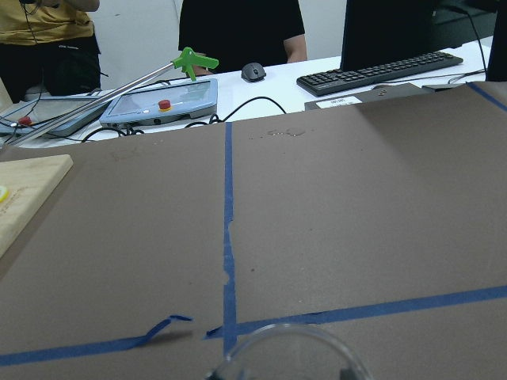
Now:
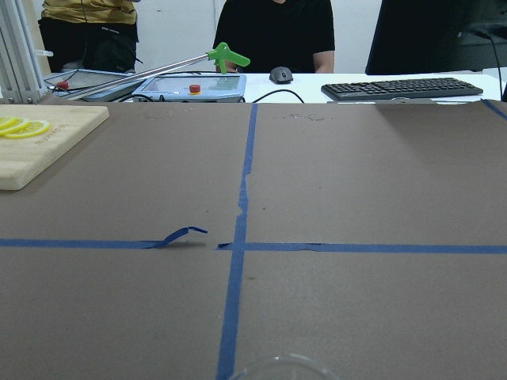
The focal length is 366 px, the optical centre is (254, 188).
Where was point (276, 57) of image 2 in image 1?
[245, 50]
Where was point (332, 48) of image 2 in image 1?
[302, 31]
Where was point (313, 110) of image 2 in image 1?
[291, 122]
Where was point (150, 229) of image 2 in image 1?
[128, 320]
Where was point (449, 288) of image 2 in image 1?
[472, 355]
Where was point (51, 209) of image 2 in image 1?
[16, 307]
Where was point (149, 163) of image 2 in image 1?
[121, 223]
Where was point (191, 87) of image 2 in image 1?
[160, 103]
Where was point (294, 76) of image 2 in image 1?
[266, 70]
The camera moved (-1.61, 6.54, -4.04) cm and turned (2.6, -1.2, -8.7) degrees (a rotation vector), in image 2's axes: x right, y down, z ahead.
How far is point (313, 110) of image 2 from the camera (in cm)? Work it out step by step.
Match in image 1: (291, 122)
Lens distortion: small
With the camera's turn undone = (291, 122) rotated by (-2.6, 1.2, 8.7) degrees = (307, 146)
Shift in y = 146 - 110 = 36 px
Pixels from centre = 146 - 188 = -42 px
Depth = (focal length * move down - pixels from centre * move ahead) / shift = (366 * 6.54 - (-42) * (-4.04)) / 36 = (2393.64 - 169.68) / 36 = 2223.96 / 36 = 61.8 cm
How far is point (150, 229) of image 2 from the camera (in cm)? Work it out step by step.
Match in image 1: (128, 320)
Lens distortion: small
With the camera's turn undone = (128, 320) rotated by (-2.6, 1.2, 8.7) degrees = (115, 318)
Shift in y = 318 - 229 = 89 px
Pixels from centre = 318 - 188 = 130 px
Depth = (focal length * move down - pixels from centre * move ahead) / shift = (366 * 6.54 - 130 * (-4.04)) / 89 = (2393.64 - (-525.2)) / 89 = 2918.84 / 89 = 32.8 cm
